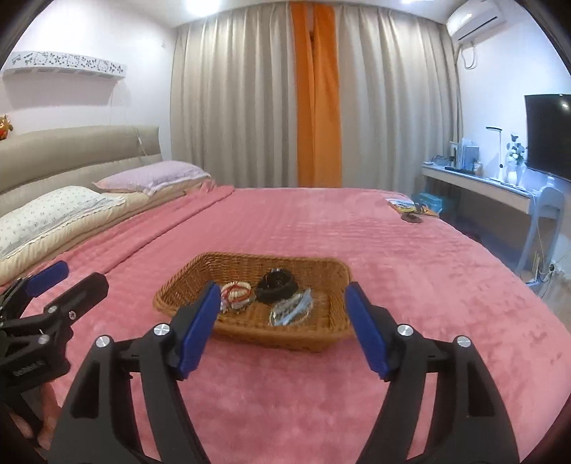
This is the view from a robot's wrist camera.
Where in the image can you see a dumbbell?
I can't find the dumbbell in this picture.
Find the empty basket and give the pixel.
I can't spot any empty basket.
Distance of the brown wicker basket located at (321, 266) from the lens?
About 0.38 m.
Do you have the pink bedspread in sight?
Yes.
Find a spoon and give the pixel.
I can't find the spoon in this picture.
